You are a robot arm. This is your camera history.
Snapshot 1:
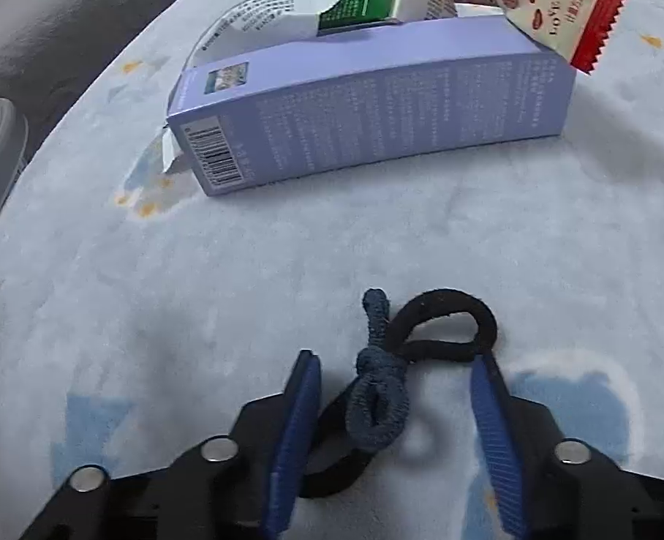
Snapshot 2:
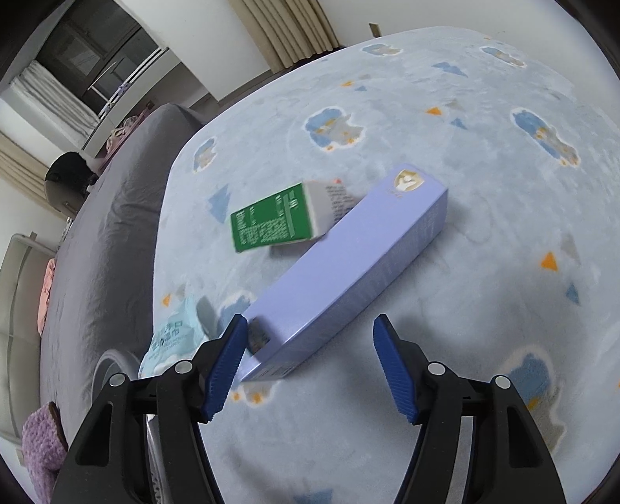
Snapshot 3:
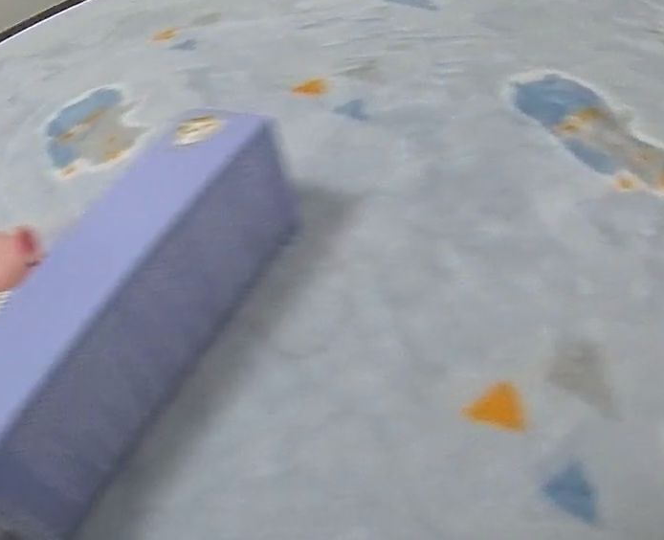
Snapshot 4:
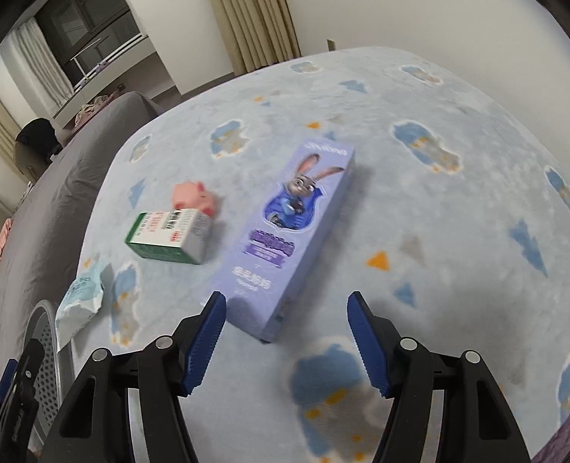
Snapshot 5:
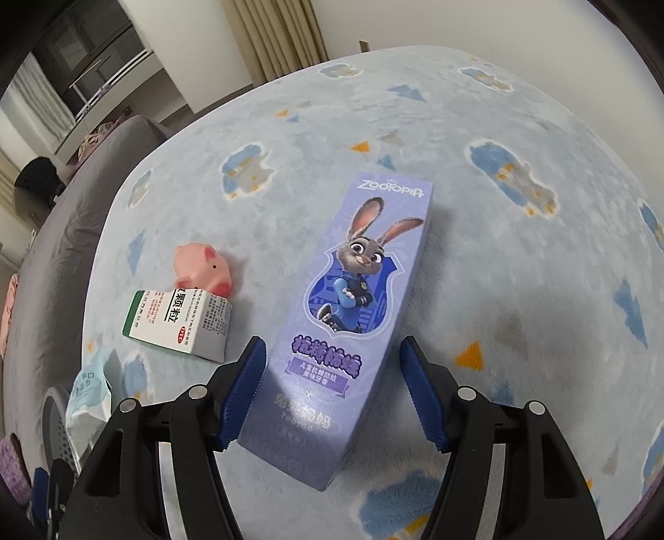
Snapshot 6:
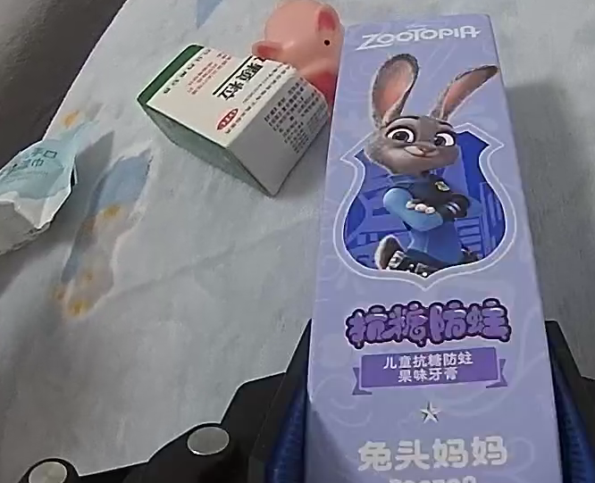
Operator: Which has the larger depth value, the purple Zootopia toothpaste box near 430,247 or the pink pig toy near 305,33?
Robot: pink pig toy
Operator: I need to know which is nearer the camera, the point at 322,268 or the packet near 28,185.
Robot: point at 322,268
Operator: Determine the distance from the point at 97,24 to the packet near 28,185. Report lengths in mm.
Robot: 482
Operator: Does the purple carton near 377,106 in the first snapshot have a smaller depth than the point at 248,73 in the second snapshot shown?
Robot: yes
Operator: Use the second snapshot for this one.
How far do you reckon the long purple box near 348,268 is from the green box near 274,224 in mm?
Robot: 52
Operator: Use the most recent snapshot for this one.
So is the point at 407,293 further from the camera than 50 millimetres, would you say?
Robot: yes
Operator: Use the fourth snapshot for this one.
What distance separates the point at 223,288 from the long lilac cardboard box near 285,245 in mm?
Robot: 45
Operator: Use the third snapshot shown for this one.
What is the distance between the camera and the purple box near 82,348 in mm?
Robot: 130
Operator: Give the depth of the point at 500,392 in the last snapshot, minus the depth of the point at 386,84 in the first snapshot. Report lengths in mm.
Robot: -56
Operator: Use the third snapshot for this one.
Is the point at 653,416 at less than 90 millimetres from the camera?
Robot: no
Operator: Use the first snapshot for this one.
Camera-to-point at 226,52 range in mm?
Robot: 166
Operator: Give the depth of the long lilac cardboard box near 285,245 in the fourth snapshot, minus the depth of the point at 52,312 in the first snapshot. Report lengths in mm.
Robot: -26
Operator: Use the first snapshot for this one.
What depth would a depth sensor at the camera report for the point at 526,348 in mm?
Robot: 123
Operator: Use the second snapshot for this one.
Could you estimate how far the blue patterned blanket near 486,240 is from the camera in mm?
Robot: 127
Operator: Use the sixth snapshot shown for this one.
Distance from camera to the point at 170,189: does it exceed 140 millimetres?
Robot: yes
